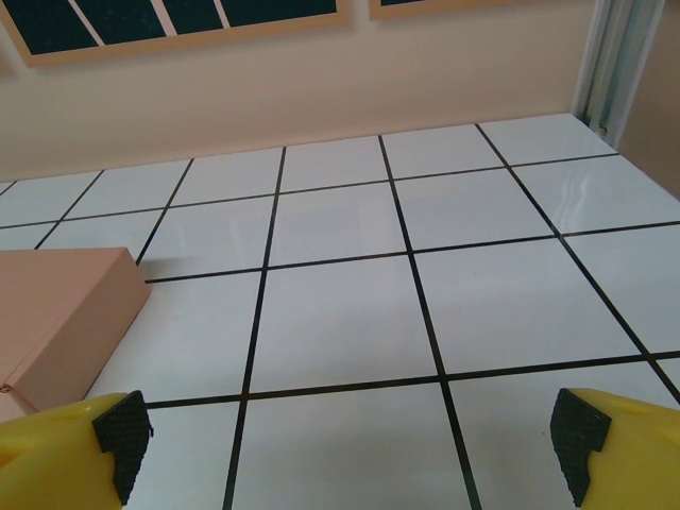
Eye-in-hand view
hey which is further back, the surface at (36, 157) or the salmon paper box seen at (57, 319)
The surface at (36, 157) is further.

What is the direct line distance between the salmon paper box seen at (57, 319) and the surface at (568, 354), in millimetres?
About 261 millimetres, straight-line.

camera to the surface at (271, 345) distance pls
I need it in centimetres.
It's 23.6 centimetres away.

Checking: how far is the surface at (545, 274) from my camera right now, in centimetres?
That's 25.3 centimetres.

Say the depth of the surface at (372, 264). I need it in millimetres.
Approximately 280 millimetres.

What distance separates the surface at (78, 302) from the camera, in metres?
Maybe 0.223 metres.

